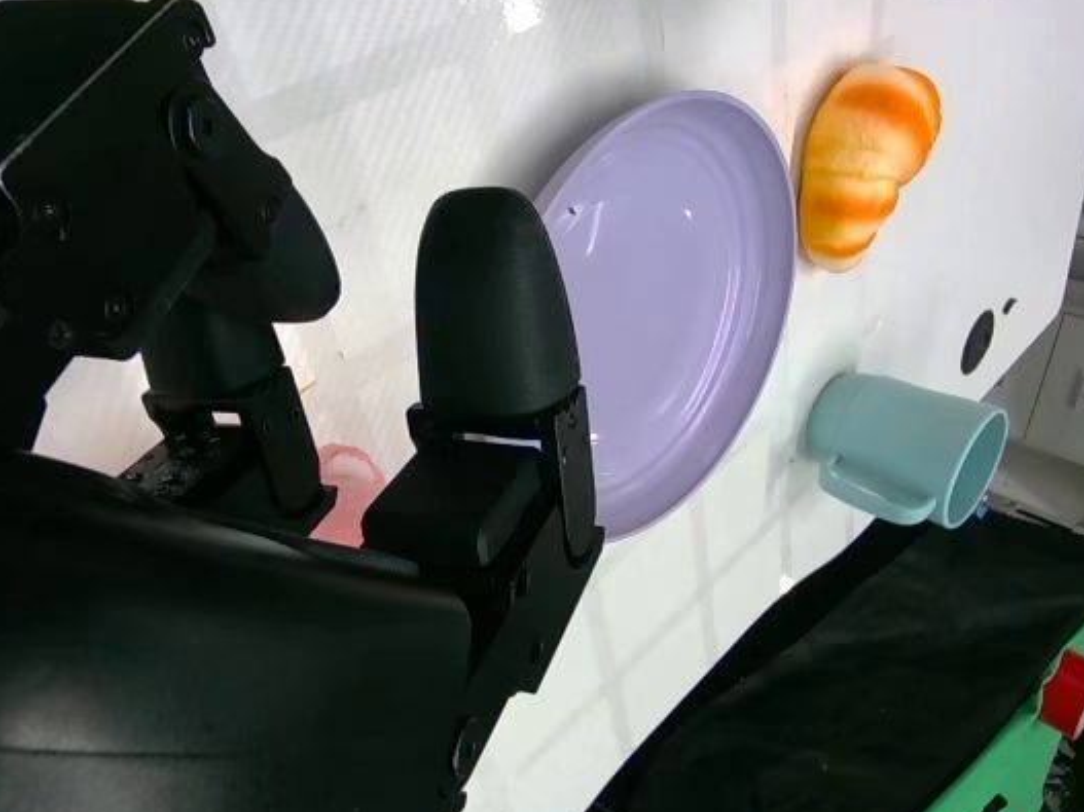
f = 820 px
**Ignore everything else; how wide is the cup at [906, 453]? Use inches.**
roughly 4 inches

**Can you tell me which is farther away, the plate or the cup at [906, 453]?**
the cup

